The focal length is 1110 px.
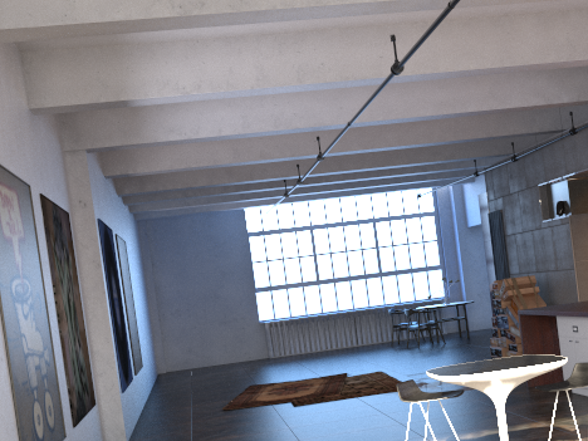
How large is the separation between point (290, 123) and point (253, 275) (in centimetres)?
1330

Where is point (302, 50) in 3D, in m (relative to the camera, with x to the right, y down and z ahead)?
(0.09, -1.58, 10.74)

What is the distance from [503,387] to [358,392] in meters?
8.82

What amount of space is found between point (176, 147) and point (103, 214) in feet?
6.04

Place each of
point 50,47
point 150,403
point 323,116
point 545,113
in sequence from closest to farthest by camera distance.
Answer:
point 50,47 < point 323,116 < point 545,113 < point 150,403

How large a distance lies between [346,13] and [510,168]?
11.5m

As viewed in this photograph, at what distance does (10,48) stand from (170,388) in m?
12.0

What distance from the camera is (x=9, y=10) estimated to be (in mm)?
7614

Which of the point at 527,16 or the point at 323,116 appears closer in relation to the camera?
the point at 527,16

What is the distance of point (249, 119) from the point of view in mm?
13556

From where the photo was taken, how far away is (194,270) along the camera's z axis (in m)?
26.4

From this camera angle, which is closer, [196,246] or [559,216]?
[559,216]

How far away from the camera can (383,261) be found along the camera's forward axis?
27.0m

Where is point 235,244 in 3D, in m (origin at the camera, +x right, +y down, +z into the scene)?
(-1.35, 0.58, 26.55)

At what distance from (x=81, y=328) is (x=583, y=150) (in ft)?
24.5

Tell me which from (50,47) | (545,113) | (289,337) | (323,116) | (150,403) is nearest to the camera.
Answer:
(50,47)

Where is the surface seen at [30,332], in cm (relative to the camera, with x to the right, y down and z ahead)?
(-192, 83, 844)

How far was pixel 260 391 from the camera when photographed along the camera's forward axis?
689 inches

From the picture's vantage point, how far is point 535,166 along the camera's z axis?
1767cm

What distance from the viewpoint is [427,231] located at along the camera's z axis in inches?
1067

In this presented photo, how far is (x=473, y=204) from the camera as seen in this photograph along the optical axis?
25882mm

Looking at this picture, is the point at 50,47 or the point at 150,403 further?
the point at 150,403

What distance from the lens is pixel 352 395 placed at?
598 inches
